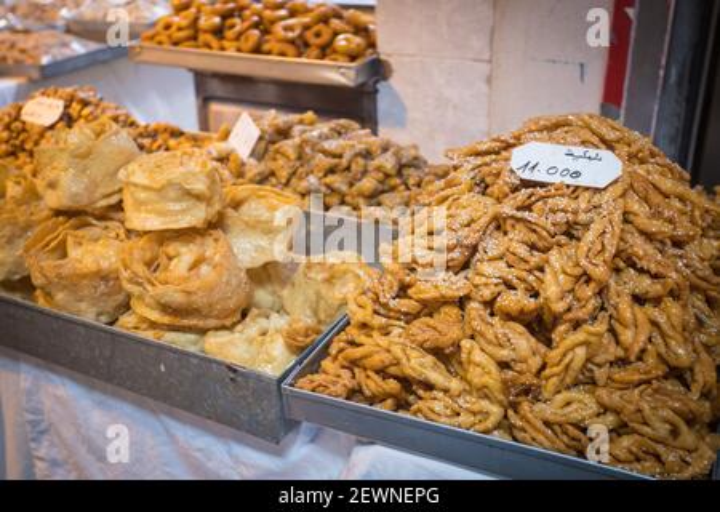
<question>Checking: how far is point column 527, row 226 from my camera right now?</question>
<answer>80.9 centimeters</answer>
<question>Give me the range from the camera to the honey-soaked pastry at column 184, row 279.</question>
<answer>87.2 centimeters</answer>
<question>Find the difference in distance from the camera, point column 133, row 192 versus point column 671, row 405.</question>
<answer>13.2 centimeters</answer>
<question>For this image, is the price tag at column 565, row 165 less than 100 centimeters away from the camera? Yes or no?</question>
<answer>yes</answer>
